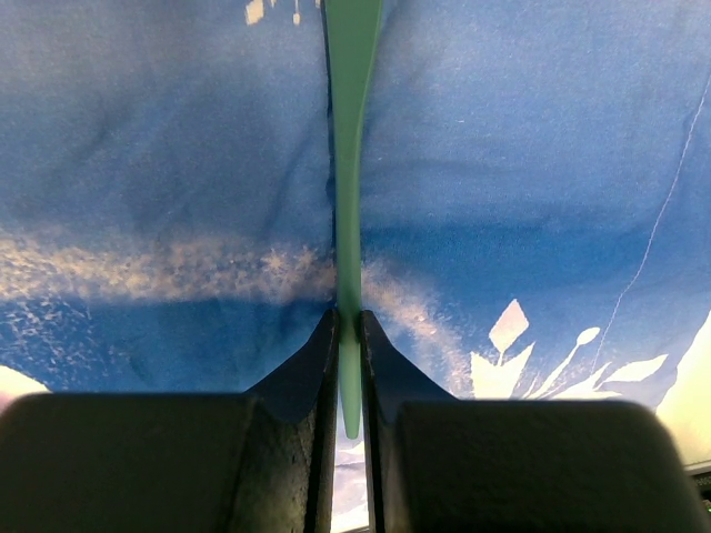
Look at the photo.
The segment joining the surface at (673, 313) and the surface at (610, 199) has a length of 8 centimeters.
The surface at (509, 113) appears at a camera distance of 12 centimeters.
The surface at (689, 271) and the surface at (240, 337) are 18 centimeters apart.
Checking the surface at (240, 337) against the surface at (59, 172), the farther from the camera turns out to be the surface at (240, 337).
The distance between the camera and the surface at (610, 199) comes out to 15 centimeters.
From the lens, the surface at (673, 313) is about 19 centimeters away.
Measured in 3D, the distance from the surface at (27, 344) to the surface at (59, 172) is 6 centimeters.
